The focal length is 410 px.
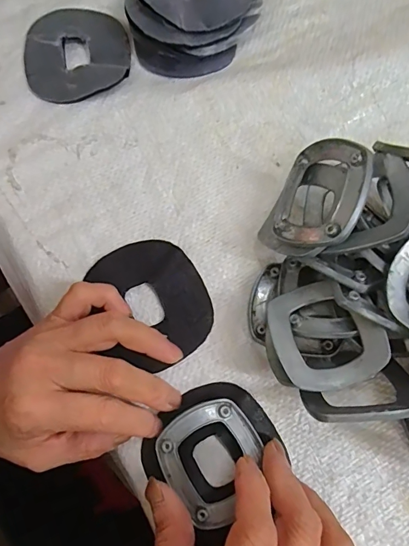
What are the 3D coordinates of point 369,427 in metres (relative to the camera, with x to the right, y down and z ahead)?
(0.097, 0.091, 0.239)

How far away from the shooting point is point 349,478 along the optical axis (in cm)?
23.2

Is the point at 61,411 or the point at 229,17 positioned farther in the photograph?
the point at 229,17

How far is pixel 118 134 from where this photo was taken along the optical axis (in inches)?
11.81

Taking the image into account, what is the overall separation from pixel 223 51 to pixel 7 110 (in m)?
0.163

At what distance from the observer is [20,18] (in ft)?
1.093

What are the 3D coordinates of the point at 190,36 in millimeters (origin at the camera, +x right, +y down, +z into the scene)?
(-10, -168, 300)

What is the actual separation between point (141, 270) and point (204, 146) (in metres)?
0.101

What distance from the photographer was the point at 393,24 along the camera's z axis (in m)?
0.311

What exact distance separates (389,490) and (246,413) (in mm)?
91

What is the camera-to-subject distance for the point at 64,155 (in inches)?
11.59

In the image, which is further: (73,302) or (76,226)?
(76,226)

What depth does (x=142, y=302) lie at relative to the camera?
265 millimetres

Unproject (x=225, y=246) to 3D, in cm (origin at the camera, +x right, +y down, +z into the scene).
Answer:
(1.4, -1.7, 27.5)

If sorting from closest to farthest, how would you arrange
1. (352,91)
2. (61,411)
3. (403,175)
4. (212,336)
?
1. (61,411)
2. (403,175)
3. (212,336)
4. (352,91)

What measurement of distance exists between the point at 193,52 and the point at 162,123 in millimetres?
57

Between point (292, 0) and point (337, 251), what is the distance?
23.1cm

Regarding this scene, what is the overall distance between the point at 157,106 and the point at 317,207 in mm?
140

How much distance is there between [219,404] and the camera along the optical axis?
23.6 cm

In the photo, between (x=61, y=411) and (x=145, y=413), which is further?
(x=145, y=413)

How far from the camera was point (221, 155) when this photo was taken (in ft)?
0.966

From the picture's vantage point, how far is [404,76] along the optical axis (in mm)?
296

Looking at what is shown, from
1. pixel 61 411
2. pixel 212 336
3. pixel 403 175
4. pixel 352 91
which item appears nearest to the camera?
pixel 61 411
